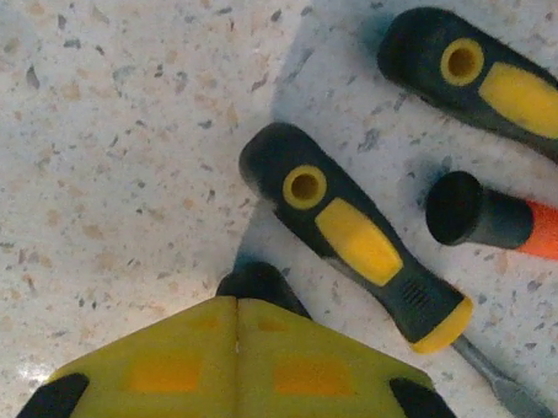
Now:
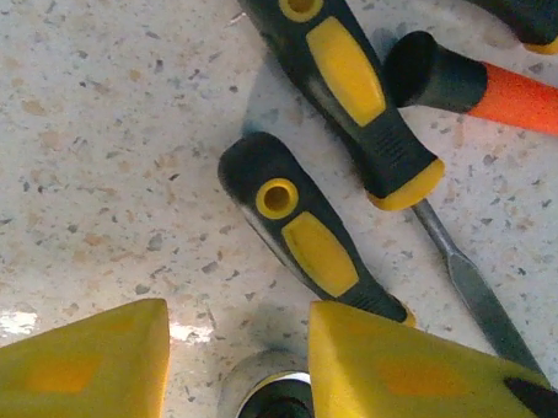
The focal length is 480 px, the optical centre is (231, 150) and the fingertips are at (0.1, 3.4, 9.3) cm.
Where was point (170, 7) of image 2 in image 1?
[224, 142]
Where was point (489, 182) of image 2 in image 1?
[533, 307]
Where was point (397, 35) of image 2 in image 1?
[442, 168]
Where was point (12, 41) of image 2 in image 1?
[77, 171]
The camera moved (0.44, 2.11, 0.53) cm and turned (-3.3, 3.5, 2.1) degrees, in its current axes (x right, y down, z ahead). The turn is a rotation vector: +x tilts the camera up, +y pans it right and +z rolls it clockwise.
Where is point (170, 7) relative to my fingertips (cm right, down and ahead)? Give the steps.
In image 1: (224, 142)
Lens distortion: small
With the camera's turn undone = (224, 142) rotated by (3.3, -3.5, -2.1) degrees = (194, 115)
Shift in y = 115 − 7 = 108 px
Pixels from centre = 115 − 150 = -35 px
Depth = (focal length × move down − pixels from centre × move ahead) / shift = (480 × 2.11 − (-35) × 0.53) / 108 = (1012.8 − (-18.55)) / 108 = 1031.35 / 108 = 9.5 cm
Right of the camera = (x − centre x) × depth / focal length = (170 − 231) × 9.5 / 480 = -1.2 cm
Down from the camera = (y − centre y) × depth / focal length = (7 − 150) × 9.5 / 480 = -2.8 cm
From the fingertips = (right, down, depth) − fingertips = (-1.2, -2.8, 9.5) − (0.1, 3.4, 9.3) = (-1.3, -6.2, 0.2) cm
Would the fingertips close on that exact spot? no
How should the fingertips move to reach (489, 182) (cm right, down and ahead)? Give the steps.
In image 1: (533, 307)
Lens distortion: small
With the camera's turn undone = (533, 307) rotated by (3.3, -3.5, -2.1) degrees = (494, 262)
Shift in y = 262 − 182 = 80 px
Pixels from centre = 262 − 150 = 112 px
Depth = (focal length × move down − pixels from centre × move ahead) / shift = (480 × 2.11 − 112 × 0.53) / 80 = (1012.8 − 59.36) / 80 = 953.44 / 80 = 11.9 cm
Right of the camera = (x − centre x) × depth / focal length = (489 − 231) × 11.9 / 480 = 6.4 cm
Down from the camera = (y − centre y) × depth / focal length = (182 − 150) × 11.9 / 480 = 0.8 cm
From the fingertips = (right, down, depth) − fingertips = (6.4, 0.8, 11.9) − (0.1, 3.4, 9.3) = (6.3, -2.6, 2.6) cm
Would the fingertips close on that exact spot? no
